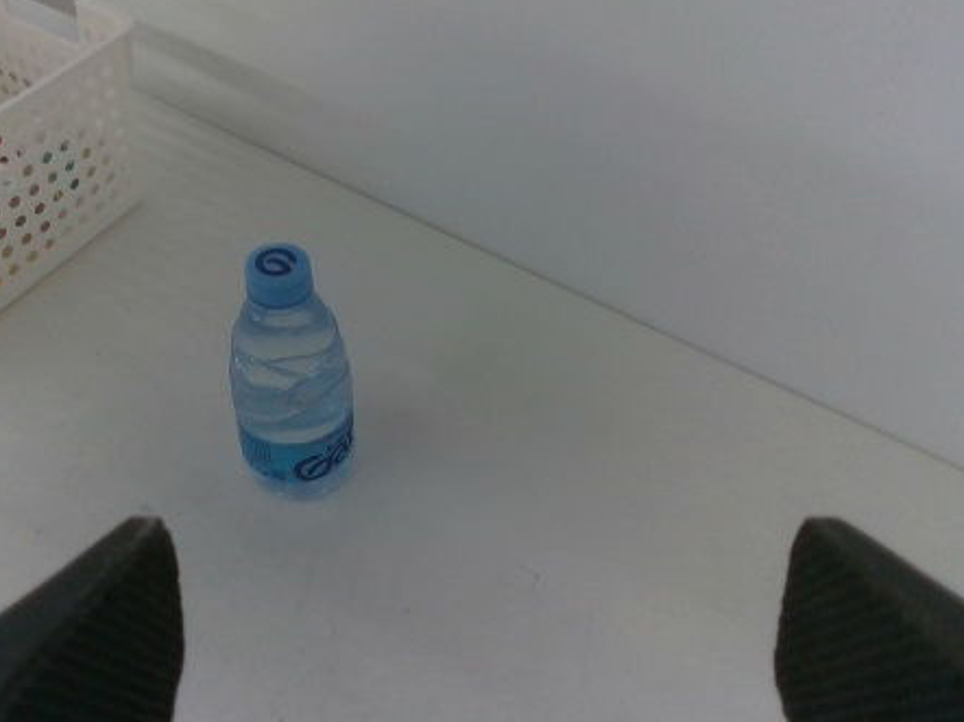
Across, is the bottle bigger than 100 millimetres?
no
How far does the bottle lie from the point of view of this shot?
488 millimetres
